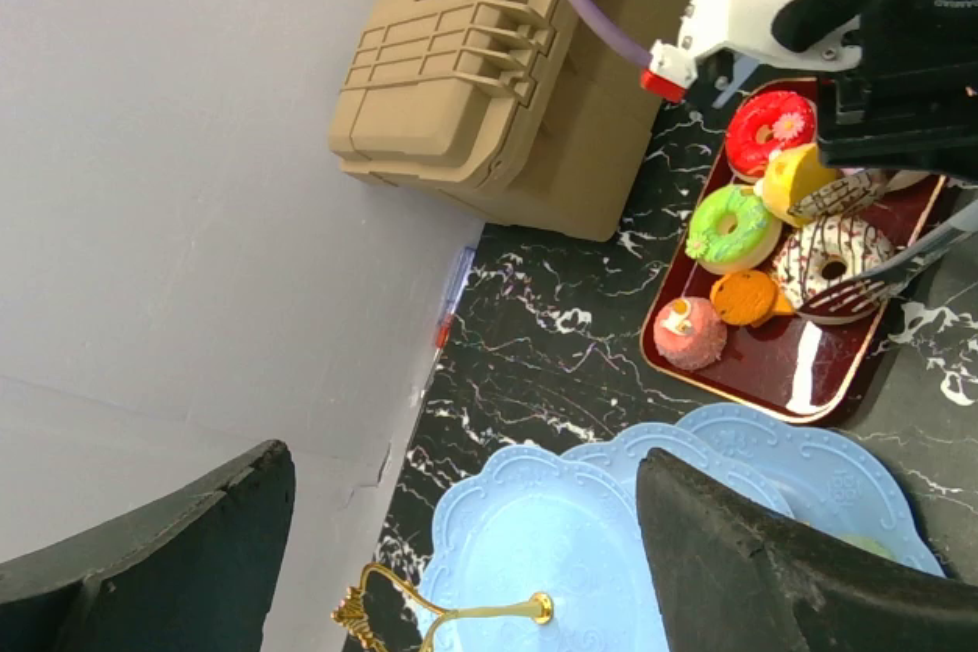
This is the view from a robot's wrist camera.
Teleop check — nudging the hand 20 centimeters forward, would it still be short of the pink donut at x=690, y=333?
Yes.

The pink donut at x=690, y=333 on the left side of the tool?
No.

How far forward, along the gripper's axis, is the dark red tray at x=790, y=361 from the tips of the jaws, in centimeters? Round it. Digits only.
23

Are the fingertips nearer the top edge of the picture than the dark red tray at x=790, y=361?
No.

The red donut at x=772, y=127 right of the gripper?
Yes.

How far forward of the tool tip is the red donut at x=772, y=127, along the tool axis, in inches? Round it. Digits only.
14

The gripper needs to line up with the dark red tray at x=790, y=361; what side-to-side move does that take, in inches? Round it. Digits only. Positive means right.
9

